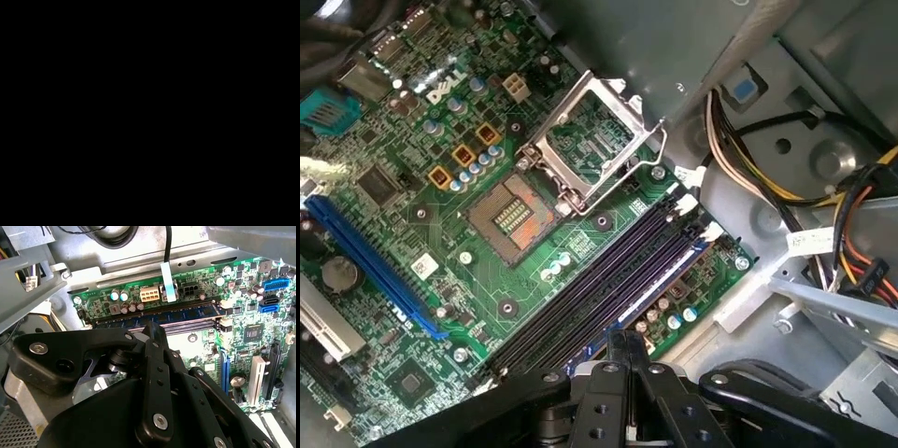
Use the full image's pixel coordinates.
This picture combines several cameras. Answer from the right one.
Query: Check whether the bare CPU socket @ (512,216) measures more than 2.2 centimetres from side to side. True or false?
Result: true
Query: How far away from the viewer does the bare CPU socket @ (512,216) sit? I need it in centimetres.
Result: I'd estimate 21.5 centimetres.
